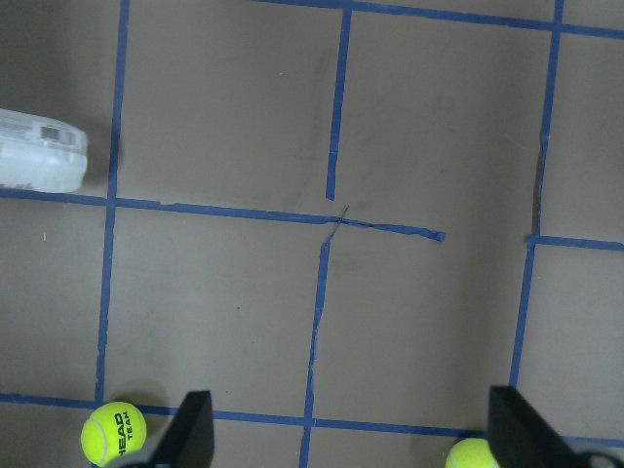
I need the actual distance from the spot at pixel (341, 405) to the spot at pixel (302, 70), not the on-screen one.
0.386 metres
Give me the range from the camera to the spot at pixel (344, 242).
0.517 metres
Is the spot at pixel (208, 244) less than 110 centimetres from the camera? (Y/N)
Y
